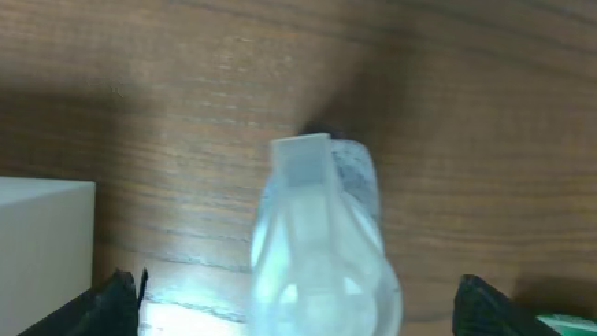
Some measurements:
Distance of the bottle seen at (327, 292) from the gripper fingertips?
0.009 metres
